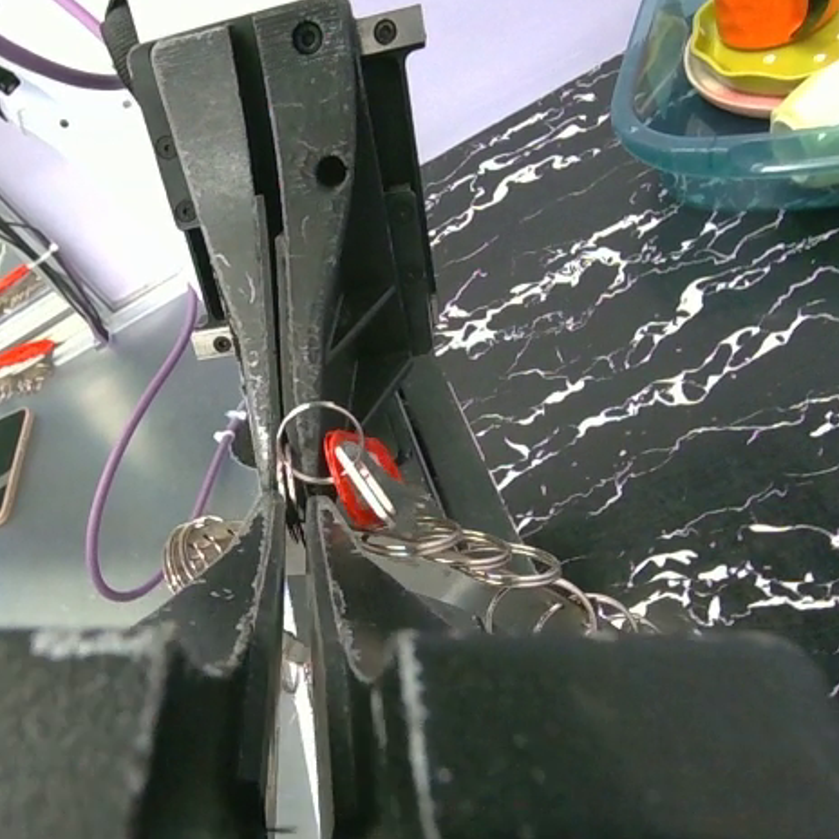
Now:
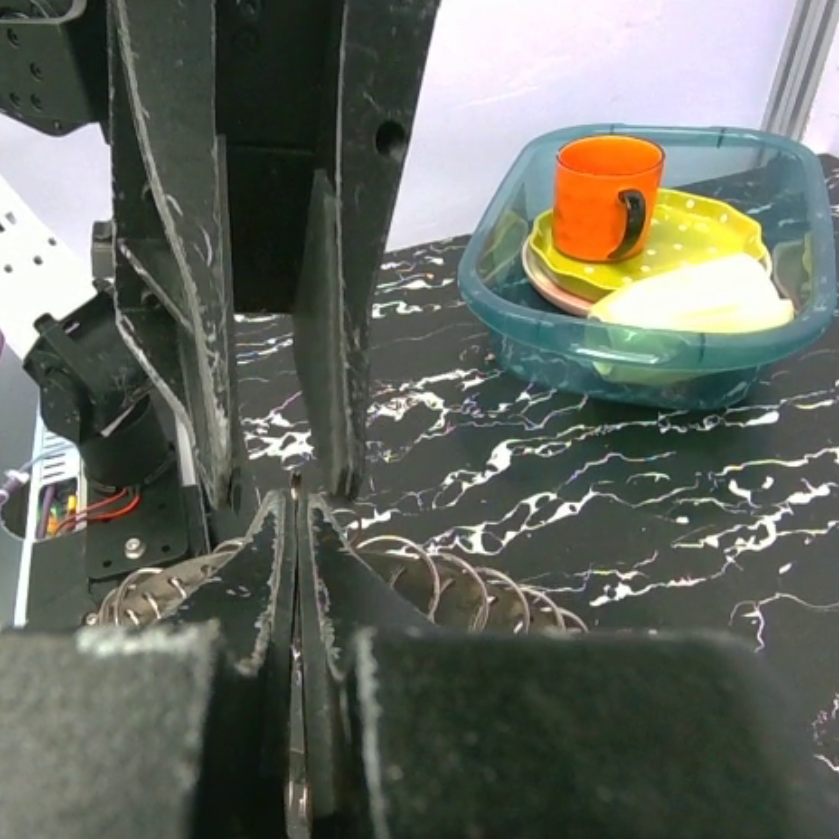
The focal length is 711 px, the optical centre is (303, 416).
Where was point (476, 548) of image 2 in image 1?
[678, 400]
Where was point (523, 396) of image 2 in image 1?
[708, 228]
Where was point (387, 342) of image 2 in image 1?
[548, 204]
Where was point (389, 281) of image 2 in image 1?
[539, 135]
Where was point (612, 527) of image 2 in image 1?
[829, 349]
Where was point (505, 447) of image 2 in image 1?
[695, 288]
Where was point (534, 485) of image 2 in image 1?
[733, 322]
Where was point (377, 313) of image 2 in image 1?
[532, 175]
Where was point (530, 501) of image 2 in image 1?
[731, 340]
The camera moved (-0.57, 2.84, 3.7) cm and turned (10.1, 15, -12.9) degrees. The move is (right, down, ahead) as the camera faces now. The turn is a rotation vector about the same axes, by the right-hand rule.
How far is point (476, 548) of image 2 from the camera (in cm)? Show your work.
In image 1: (678, 400)
Lens distortion: small
With the camera's turn undone = (678, 400) rotated by (-10.1, -15, 12.9) degrees = (452, 580)
Parallax in y = 580 - 548 = 32 px
Pixels from centre = 580 - 416 = 164 px
Depth = (focal length · move down - pixels from centre · move ahead) / parallax = (711 · 2.84 - 164 · 3.7) / 32 = (2019.24 - 606.8) / 32 = 1412.44 / 32 = 44.1 cm
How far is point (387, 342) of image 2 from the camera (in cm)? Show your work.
In image 1: (548, 204)
Lens distortion: small
With the camera's turn undone = (548, 204) rotated by (-10.1, -15, 12.9) degrees = (373, 377)
Parallax in y = 377 - 342 = 35 px
Pixels from centre = 377 - 416 = -39 px
Depth = (focal length · move down - pixels from centre · move ahead) / parallax = (711 · 2.84 - (-39) · 3.7) / 35 = (2019.24 - (-144.3)) / 35 = 2163.54 / 35 = 61.8 cm
